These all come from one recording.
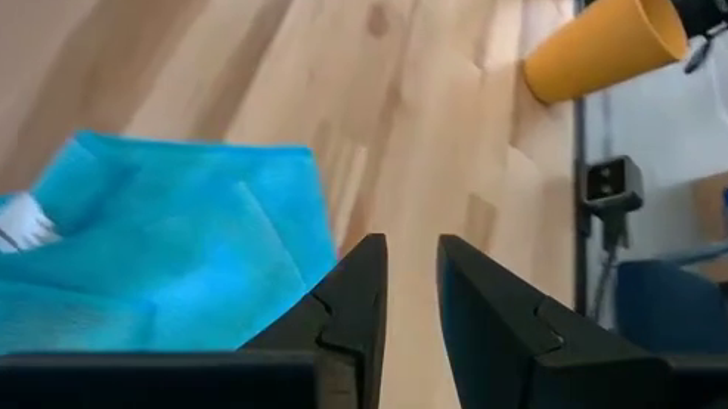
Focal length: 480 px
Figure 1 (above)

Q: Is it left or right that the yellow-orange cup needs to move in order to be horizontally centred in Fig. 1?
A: left
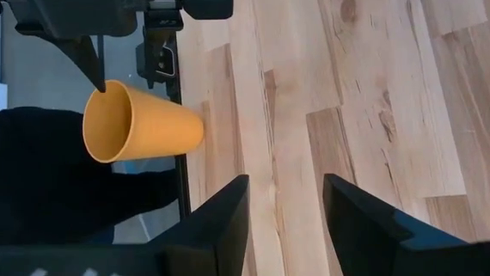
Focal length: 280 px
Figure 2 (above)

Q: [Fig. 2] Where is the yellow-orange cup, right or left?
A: left
